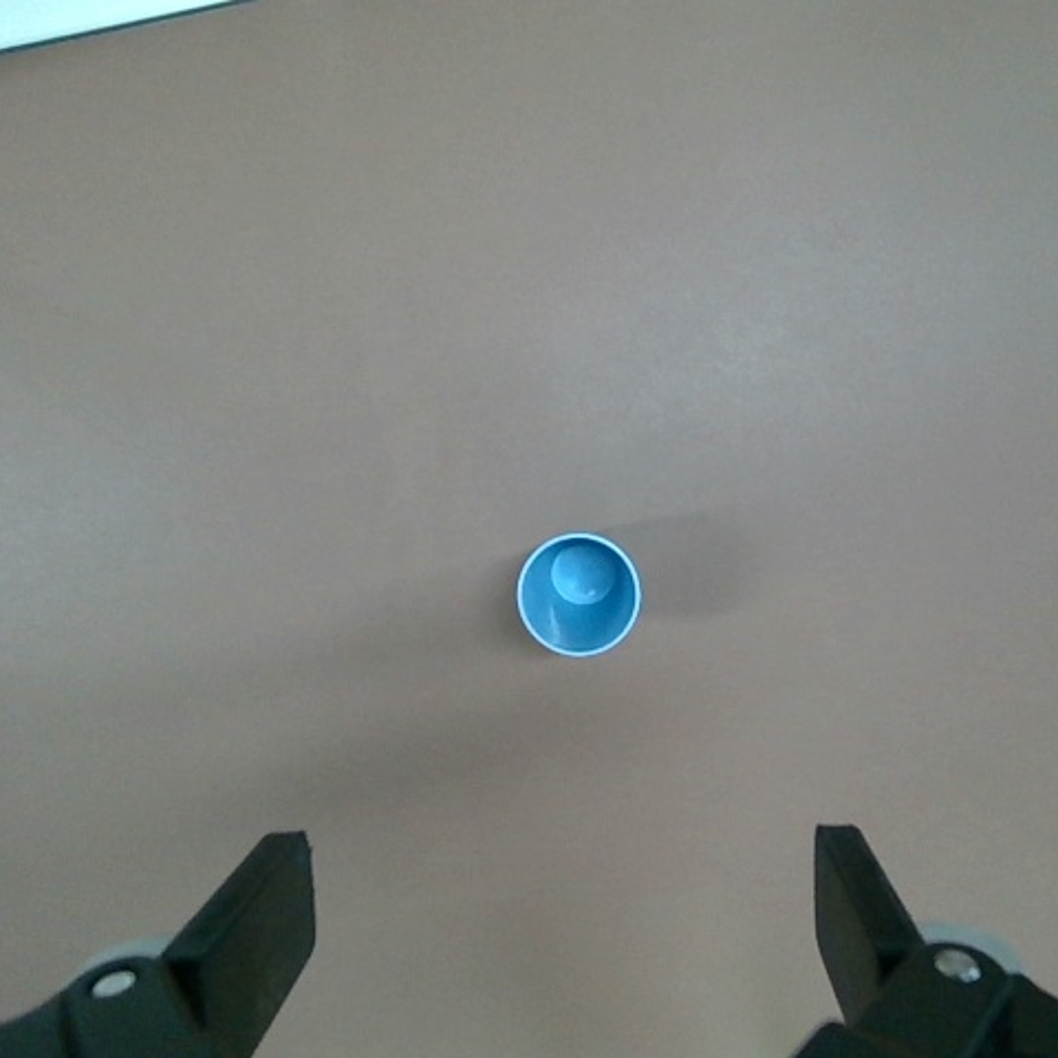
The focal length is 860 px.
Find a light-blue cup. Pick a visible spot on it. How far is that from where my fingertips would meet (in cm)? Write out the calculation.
Where the fingertips would meet: at (564, 843), depth ≈ 16.4 cm
Light-blue cup: at (578, 585), depth ≈ 64.0 cm
Forward = object depth - fingertip depth = 64.0 - 16.4 = 47.6 cm
Right of the fingertips ≈ -2.1 cm
Down from the fingertips ≈ -2.0 cm
Straight-line distance = √(forward² + right² + down²) = √(47.6² + (-2.1)² + (-2.0)²) = 47.7 cm
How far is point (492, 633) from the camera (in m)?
0.65
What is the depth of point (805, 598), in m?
0.65
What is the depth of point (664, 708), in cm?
65.4
